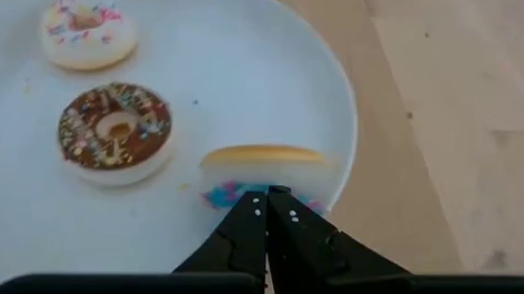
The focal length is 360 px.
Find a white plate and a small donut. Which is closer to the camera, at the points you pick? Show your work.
White plate: pixel (235, 60), depth ≈ 20.5 cm
Small donut: pixel (88, 31), depth ≈ 17.7 cm
Depths: 17.7 < 20.5
Closer: small donut
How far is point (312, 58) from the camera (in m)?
0.20
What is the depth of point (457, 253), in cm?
15.2
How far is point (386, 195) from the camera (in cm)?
16.6
